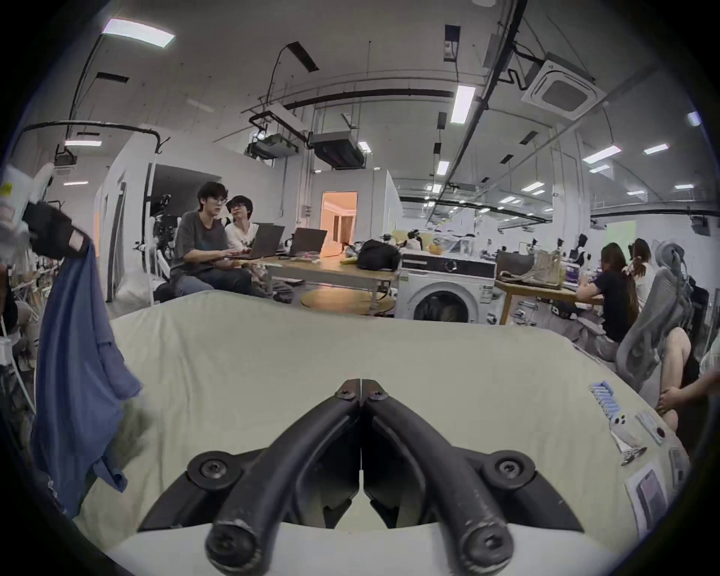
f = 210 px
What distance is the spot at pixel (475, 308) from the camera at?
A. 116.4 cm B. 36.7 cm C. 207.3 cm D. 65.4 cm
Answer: A
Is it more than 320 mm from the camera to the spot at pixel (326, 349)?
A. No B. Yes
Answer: B
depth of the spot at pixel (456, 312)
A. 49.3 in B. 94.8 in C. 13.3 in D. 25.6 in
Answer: A
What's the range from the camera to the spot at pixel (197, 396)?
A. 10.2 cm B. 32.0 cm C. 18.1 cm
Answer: B
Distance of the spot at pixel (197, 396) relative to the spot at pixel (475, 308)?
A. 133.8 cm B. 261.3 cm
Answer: A
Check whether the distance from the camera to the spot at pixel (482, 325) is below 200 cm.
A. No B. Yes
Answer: B
